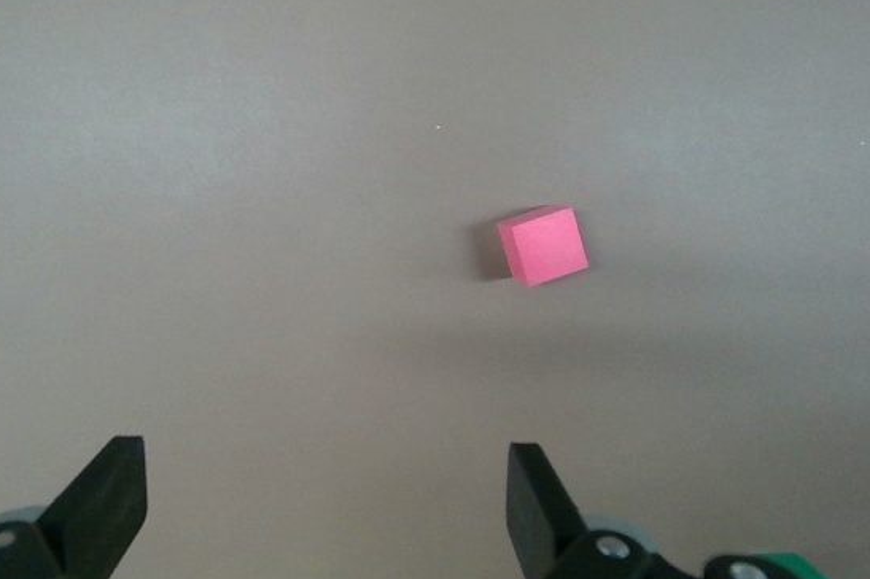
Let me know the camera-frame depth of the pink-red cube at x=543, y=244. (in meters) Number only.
0.571
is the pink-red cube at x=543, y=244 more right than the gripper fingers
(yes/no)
yes
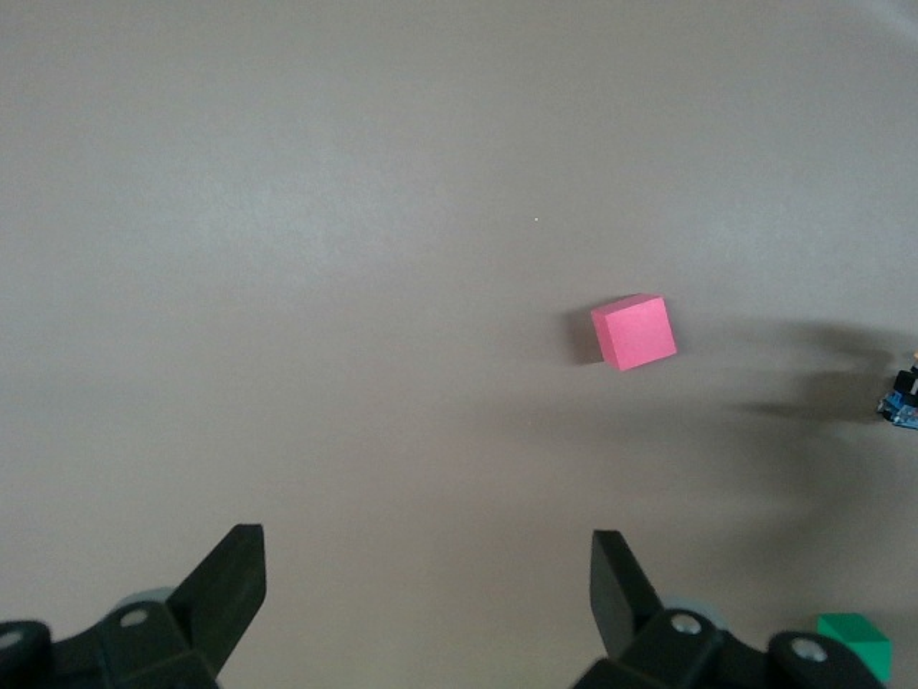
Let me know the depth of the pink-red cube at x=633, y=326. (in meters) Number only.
0.546
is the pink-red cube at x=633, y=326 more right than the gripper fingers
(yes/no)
yes
